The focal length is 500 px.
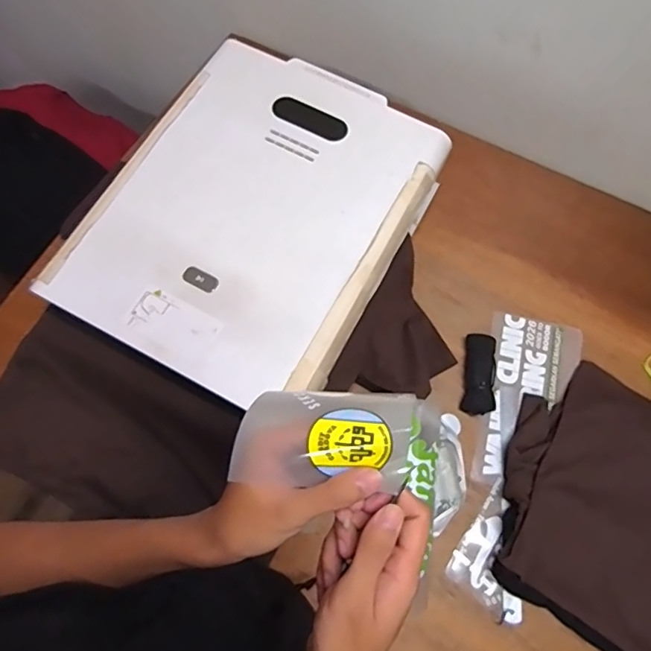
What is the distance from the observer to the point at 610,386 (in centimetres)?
81.0

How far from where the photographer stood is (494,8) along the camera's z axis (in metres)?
0.860

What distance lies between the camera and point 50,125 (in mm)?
1277

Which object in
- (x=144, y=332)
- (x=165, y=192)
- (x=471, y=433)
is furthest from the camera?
(x=471, y=433)

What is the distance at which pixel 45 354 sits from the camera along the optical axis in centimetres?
75.8

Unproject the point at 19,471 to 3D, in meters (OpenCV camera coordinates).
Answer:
(-0.459, 0.220, 0.750)

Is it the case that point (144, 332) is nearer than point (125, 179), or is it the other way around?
point (144, 332)

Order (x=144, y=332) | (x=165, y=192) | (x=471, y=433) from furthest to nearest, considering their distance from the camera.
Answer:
(x=471, y=433), (x=165, y=192), (x=144, y=332)

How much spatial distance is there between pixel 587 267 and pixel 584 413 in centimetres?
26.8

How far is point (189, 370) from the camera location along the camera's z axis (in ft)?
2.080

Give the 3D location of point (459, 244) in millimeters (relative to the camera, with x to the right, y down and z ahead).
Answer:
(243, -146, 902)

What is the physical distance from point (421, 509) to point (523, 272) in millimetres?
665

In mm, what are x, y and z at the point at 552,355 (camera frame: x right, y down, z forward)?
(376, 50, 829)

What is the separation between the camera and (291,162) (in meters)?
0.736

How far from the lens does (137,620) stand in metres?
0.345

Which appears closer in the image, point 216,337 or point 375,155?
point 216,337

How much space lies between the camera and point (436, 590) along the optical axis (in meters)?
0.709

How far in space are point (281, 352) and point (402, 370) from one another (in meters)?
0.210

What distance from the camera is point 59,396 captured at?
2.492 ft

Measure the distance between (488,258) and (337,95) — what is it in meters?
0.381

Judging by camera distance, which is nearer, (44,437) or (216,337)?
(216,337)

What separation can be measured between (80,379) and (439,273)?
0.610m

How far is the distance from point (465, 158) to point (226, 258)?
1.833 ft
